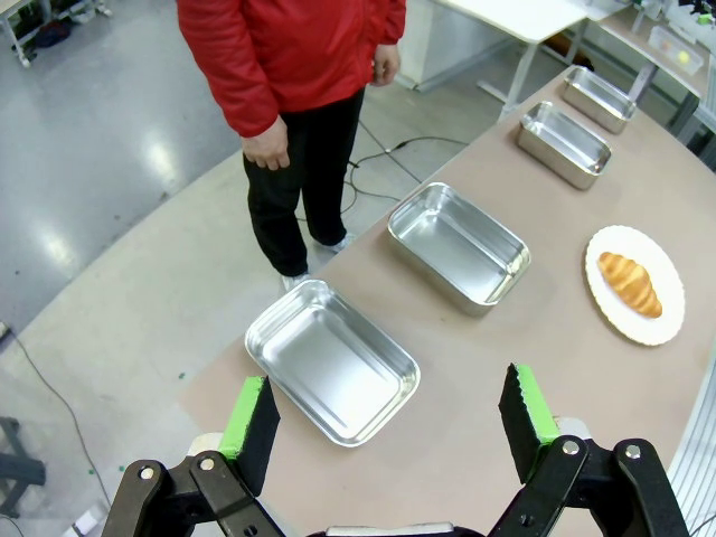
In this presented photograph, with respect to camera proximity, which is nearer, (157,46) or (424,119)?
(424,119)

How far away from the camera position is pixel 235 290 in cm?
152.0

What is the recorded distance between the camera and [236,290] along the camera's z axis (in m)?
1.52

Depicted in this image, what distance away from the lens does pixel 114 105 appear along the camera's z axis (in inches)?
80.33

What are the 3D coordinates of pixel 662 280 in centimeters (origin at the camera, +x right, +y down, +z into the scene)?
(53.7, 1.0, 57.5)

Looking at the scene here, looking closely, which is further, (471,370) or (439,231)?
(439,231)

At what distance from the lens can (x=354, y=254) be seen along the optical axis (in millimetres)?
572

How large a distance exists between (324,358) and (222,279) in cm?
116.2

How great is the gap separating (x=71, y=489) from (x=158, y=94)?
213.6 cm

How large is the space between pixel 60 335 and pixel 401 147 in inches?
70.39

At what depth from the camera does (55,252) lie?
155.7 cm

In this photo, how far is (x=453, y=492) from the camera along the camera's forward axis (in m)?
0.42

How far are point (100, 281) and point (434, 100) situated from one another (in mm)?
1937

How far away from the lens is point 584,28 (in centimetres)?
212.6

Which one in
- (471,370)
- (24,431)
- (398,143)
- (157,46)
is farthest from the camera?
(157,46)

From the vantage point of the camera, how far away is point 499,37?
2291mm

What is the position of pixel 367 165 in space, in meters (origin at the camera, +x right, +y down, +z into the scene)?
(0.043, -0.511, 1.847)
